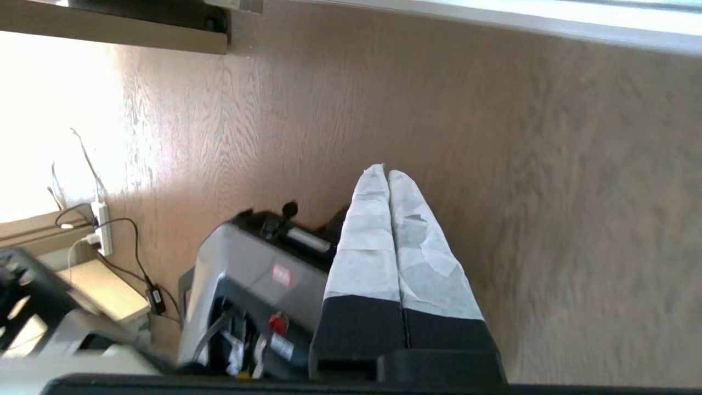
What is the distance between the camera and the spot at pixel [617, 61]? Measure in cm. Reply in plain English.
From the viewpoint of this photo, the spot at pixel [617, 61] is 42.9cm away.

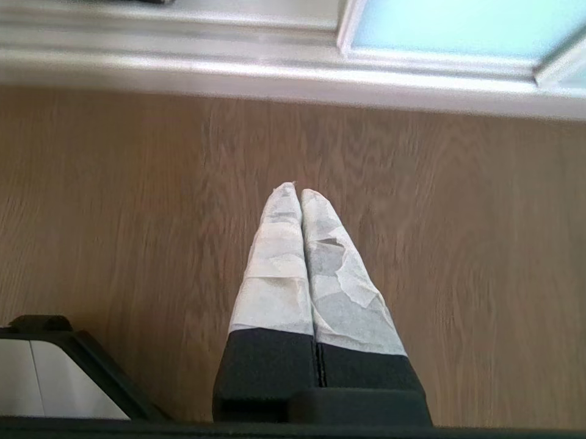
What is the distance between the camera and the sliding door at [448, 25]? Measure in cm. Reply in plain English.
From the viewpoint of this photo, the sliding door at [448, 25] is 57.3cm away.

